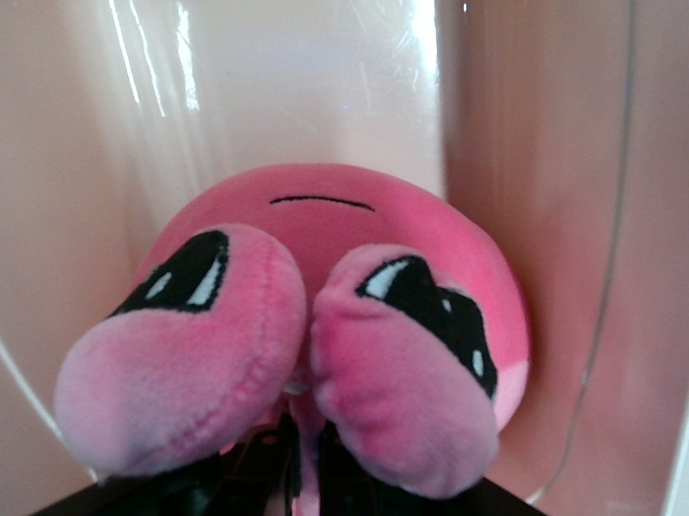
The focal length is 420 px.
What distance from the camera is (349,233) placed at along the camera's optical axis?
0.139m

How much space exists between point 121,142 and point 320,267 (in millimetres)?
153

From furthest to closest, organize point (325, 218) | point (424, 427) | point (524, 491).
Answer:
point (524, 491), point (325, 218), point (424, 427)

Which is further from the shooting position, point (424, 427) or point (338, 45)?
point (338, 45)

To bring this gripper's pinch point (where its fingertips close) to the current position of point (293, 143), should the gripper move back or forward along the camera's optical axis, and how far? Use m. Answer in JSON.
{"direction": "forward", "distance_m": 0.058}

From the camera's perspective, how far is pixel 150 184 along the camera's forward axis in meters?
0.227

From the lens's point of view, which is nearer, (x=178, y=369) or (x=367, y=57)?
(x=178, y=369)

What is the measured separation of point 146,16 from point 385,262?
18.9 cm

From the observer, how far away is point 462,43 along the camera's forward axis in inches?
7.98

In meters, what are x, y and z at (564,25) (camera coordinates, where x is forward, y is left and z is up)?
(0.163, -0.086, 0.093)

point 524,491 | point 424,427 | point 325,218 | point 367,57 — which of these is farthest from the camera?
point 367,57

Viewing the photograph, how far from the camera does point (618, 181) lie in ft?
0.475

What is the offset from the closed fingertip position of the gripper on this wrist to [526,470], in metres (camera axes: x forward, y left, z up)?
(0.022, -0.092, -0.035)

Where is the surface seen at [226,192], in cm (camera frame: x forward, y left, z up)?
(15.4, 4.5, 2.5)

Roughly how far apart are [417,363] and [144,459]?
0.053 m

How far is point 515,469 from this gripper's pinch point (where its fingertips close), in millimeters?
100

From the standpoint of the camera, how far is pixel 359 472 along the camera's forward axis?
9.9 centimetres

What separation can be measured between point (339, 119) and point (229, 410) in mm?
173

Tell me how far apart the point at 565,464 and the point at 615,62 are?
0.509ft

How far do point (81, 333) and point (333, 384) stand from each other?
0.575 ft

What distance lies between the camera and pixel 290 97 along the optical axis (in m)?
0.213

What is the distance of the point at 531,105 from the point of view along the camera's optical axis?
18.1 centimetres

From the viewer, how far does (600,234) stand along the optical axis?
0.150m

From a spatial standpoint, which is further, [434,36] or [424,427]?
[434,36]

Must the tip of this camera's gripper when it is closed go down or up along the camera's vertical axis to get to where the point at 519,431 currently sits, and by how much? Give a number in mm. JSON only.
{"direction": "down", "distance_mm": 19}

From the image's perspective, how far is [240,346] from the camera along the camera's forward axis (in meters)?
0.083

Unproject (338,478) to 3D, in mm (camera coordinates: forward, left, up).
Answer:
(96, 2, -51)
